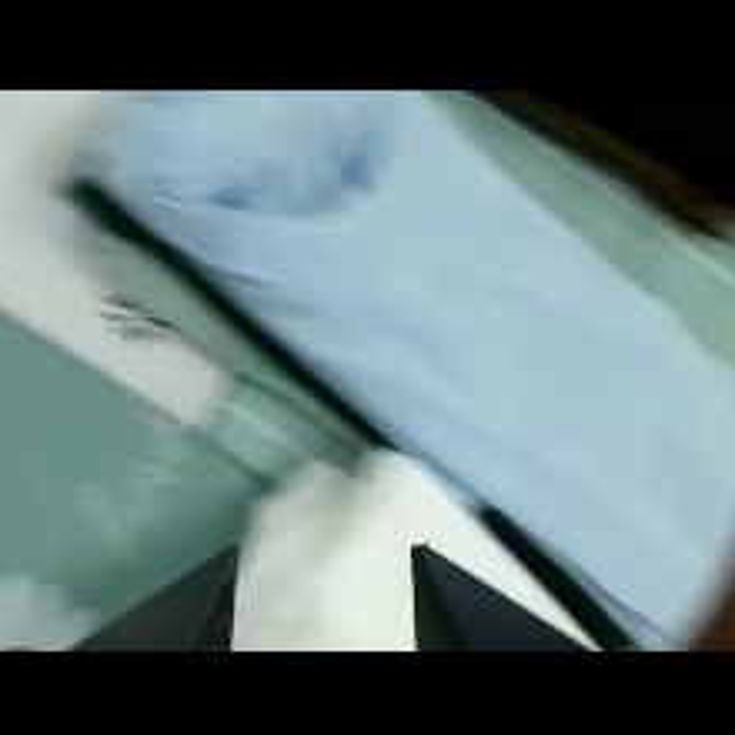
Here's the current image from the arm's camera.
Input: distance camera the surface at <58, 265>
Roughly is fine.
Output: From the lens, the surface at <58, 265> is about 45 centimeters away.
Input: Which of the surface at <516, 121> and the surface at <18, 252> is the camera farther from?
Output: Of the two, the surface at <516, 121> and the surface at <18, 252>, the farther is the surface at <516, 121>.
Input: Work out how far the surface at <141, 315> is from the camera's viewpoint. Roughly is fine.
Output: The z-distance from the camera to the surface at <141, 315> is 46 centimeters.
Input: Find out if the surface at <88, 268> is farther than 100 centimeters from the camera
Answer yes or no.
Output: no
